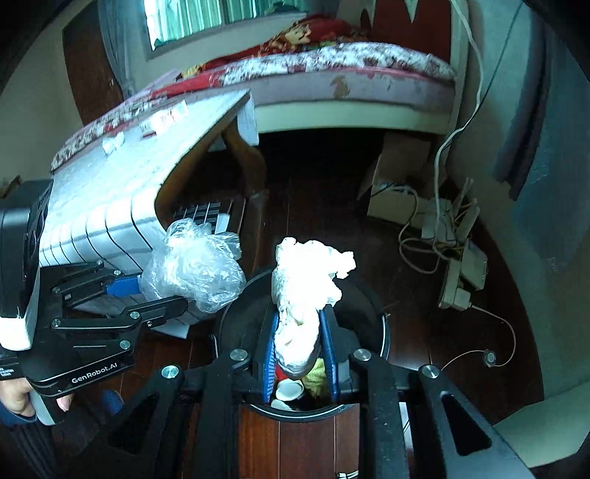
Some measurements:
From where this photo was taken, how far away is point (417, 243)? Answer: 0.647 meters
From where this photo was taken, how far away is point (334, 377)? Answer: 0.068 meters
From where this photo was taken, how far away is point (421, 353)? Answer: 0.453 meters
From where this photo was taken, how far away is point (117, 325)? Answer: 0.102 meters
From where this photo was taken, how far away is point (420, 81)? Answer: 0.494 meters
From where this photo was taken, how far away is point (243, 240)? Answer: 0.614 meters
